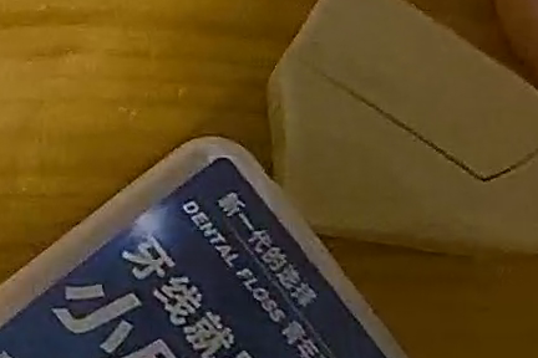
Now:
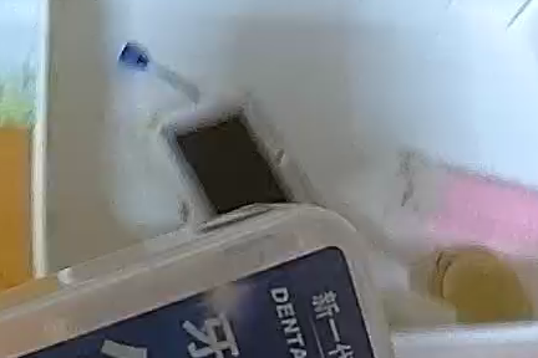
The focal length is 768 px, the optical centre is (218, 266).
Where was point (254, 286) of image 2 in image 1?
moved
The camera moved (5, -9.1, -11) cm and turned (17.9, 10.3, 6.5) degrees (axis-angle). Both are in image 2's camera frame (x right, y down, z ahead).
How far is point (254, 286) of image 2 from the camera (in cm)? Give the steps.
Match in image 1: it moved, so can't triangulate
Depth by eye ≈ 9.3 cm
